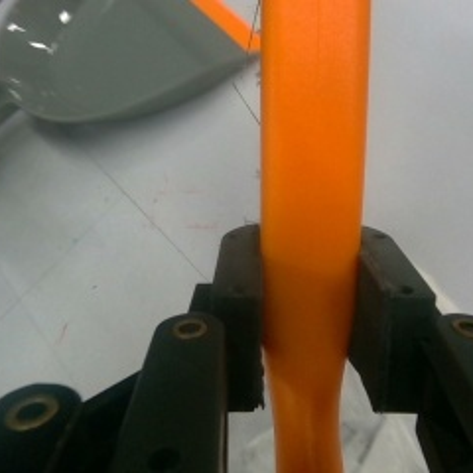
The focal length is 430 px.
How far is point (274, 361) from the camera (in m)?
0.095
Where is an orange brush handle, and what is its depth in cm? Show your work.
Pixel: (314, 101)
Edge pixels: (263, 236), (359, 236)
Apparent size = 359 − 263 = 96 px
True size ≈ 2.0 cm
Depth = focal length × true size ÷ apparent size = 430 × 2.0 ÷ 96 = 9.0 cm
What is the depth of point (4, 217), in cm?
28.6
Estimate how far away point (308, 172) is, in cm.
8.6
